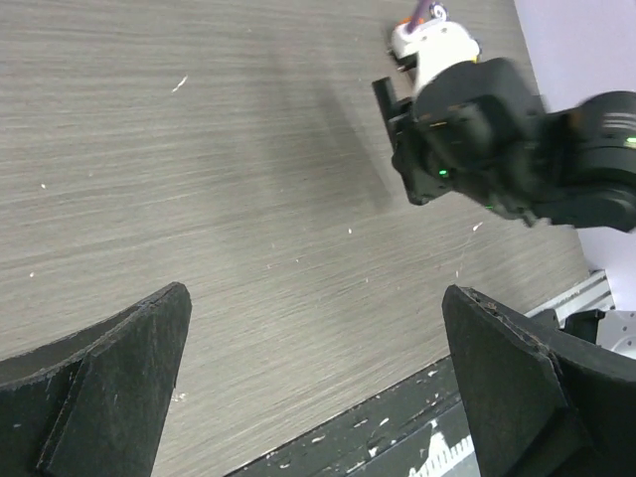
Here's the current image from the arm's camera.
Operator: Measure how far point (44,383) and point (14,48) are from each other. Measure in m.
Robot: 0.401 m
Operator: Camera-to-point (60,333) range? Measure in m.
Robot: 0.346 m
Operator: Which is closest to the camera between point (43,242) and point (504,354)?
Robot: point (504,354)
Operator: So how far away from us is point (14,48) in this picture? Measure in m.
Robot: 0.362 m
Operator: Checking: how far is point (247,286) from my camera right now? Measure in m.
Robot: 0.434 m
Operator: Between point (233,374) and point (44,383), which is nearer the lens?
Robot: point (44,383)
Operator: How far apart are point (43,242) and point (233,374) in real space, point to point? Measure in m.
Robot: 0.198 m
